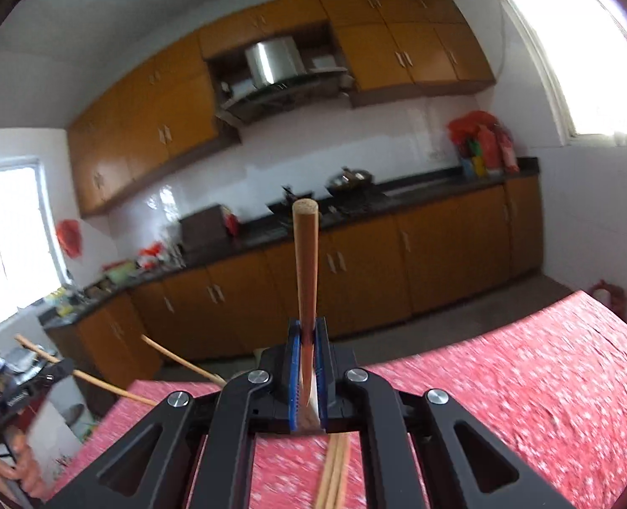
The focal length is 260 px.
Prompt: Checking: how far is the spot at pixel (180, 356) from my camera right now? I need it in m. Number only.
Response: 1.695

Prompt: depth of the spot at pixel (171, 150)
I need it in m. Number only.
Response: 1.492

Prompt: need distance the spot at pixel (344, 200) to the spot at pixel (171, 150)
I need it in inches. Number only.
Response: 48.3

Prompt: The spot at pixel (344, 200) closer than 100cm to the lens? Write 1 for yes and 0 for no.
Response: 0

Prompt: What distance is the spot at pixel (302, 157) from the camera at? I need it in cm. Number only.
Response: 183.4

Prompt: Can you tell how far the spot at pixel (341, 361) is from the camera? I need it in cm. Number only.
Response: 8.5

